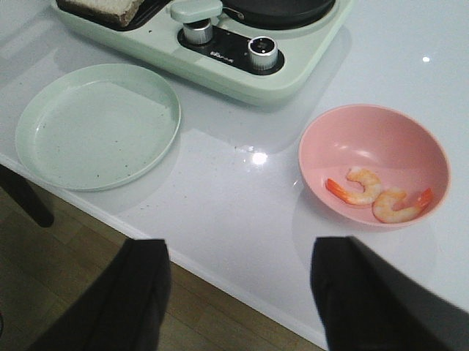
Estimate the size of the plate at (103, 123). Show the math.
True size ≈ 18.4 cm
Opposite edges: (17, 151), (179, 104)
Apparent size = √((179 - 17)² + (151 - 104)²) = 169 px
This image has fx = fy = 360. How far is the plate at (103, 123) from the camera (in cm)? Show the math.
Depth = focal length · true size / apparent size = 360 · 18.4 / 169 = 39.2 cm
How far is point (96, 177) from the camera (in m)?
0.39
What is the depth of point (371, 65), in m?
0.48
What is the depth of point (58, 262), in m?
1.18
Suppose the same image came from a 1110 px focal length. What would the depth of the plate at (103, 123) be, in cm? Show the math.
Depth = focal length · true size / apparent size = 1110 · 18.4 / 169 = 120.9 cm
